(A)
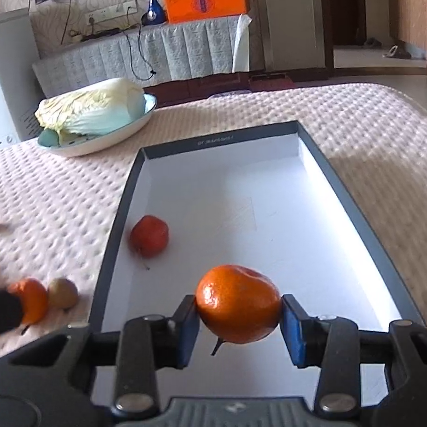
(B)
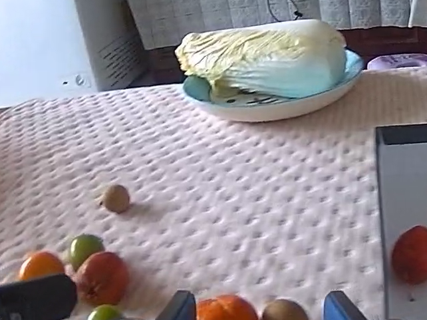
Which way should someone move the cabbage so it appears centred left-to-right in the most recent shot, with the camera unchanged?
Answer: left
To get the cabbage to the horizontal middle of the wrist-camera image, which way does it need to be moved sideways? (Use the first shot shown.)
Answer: right
